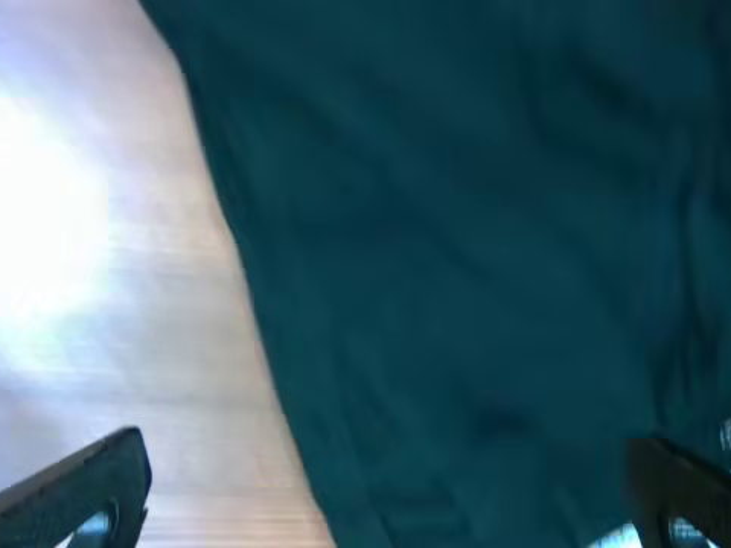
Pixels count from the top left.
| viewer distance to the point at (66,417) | 25.7 cm |
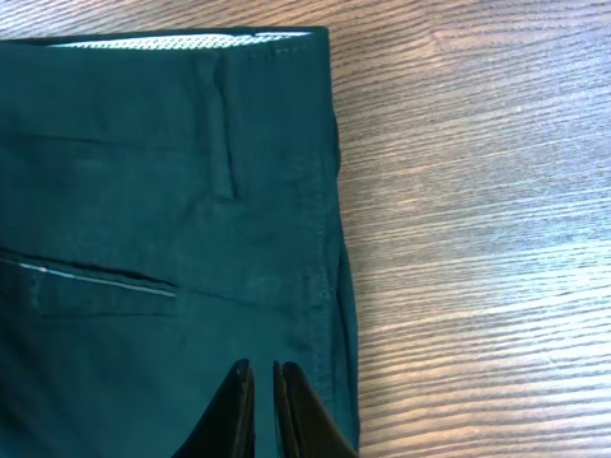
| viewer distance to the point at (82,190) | 19.7 cm |
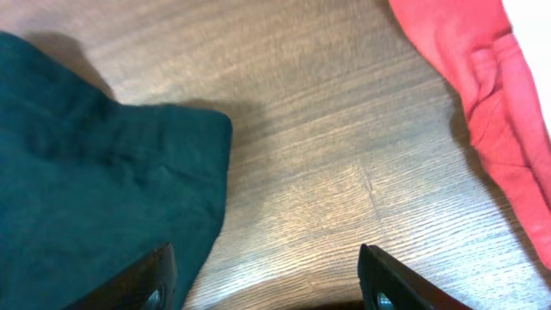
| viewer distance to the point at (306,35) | 24.0 cm |
